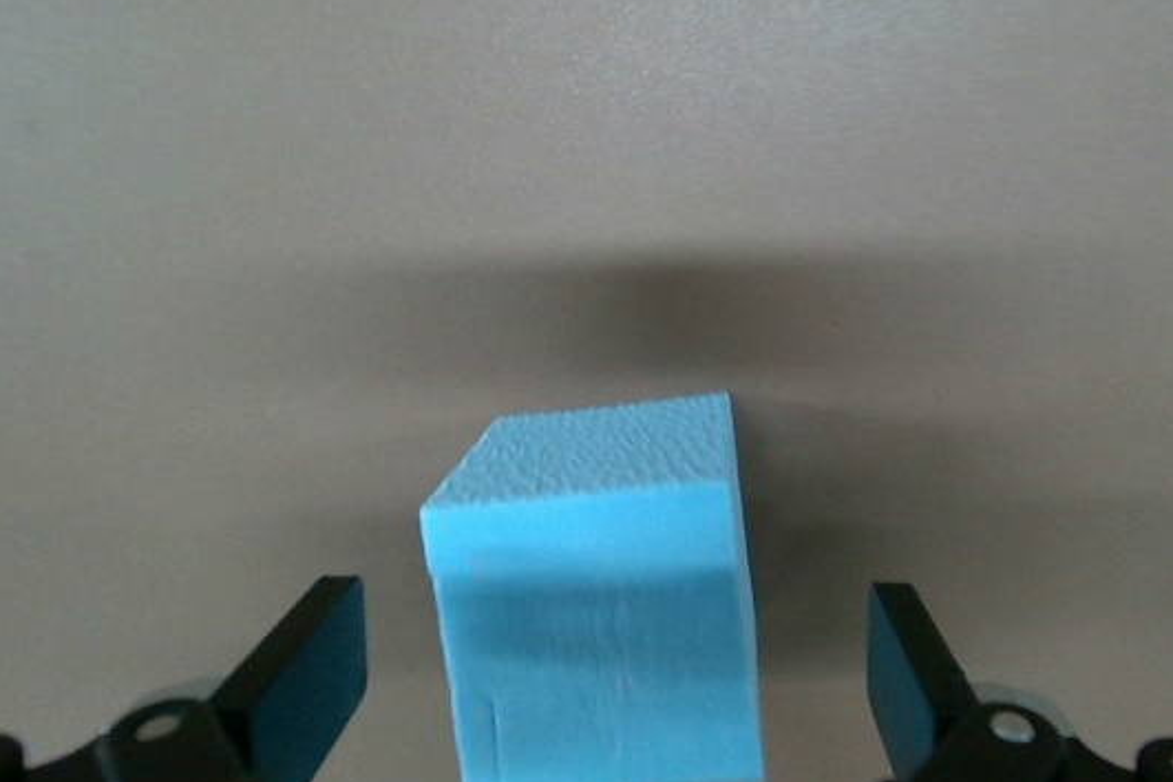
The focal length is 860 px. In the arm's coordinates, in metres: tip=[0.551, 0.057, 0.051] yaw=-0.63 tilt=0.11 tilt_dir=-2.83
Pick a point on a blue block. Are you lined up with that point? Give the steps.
Blue block: at (595, 619)
Where the gripper would land: (620, 598)
Offset right in the picture ≈ -0.001 m
Offset up in the picture ≈ 0.005 m (measured parallel to the ground, though from here the point appears below the landing spot)
Picture right, in the arm's axes = (cos(yaw), sin(yaw)) = (cos(-0.63), sin(-0.63)) = (0.808, -0.589)
Picture up, in the arm's axes = (-sin(yaw), cos(yaw)) = (0.589, 0.808)
Move = offset right × picture right + offset up × picture up = -0.001 × (0.808, -0.589) + 0.005 × (0.589, 0.808) = (0.002, 0.005) m
New position = tip + move = (0.551, 0.057) + (0.002, 0.005) = (0.553, 0.062) m
Distance to move = √(0.002² + 0.005²) = 0.005 m
Lined up (within 0.02 m)? 0.005 < 0.02, so yes
